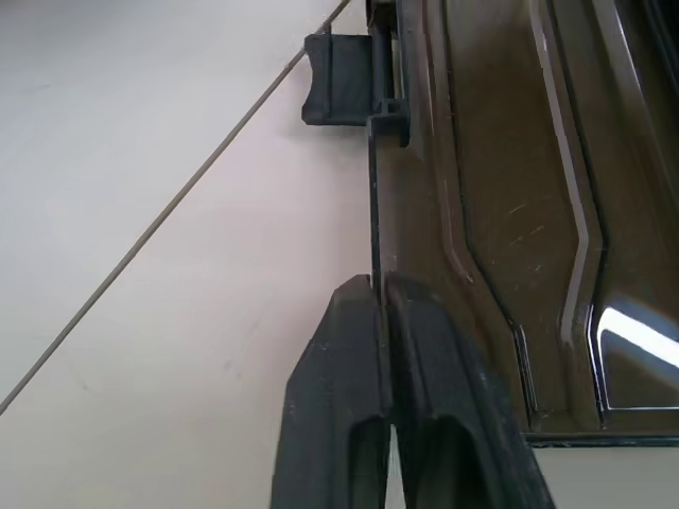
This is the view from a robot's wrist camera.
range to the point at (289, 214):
12.2 centimeters.
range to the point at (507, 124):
11.6 centimeters.
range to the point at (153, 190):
13.1 centimeters.
